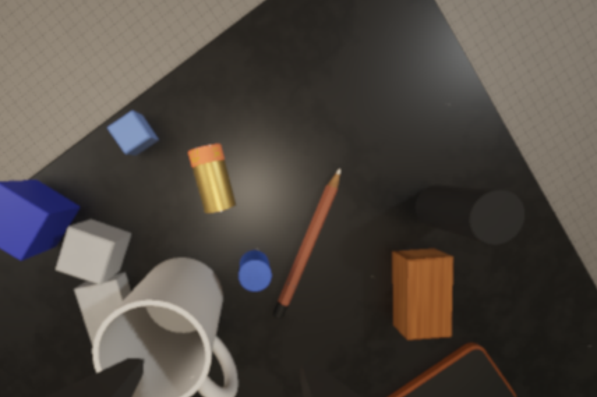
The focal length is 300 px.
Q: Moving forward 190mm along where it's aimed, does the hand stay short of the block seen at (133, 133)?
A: no
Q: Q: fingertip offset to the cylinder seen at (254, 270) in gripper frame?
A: Roughly 12mm to the right, 2mm up and 121mm forward.
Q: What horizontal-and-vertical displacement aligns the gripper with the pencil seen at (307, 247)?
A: Shift it 56mm to the right and 17mm up.
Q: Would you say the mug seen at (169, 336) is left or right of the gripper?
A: Looks like left.
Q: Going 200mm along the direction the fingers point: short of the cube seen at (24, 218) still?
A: no
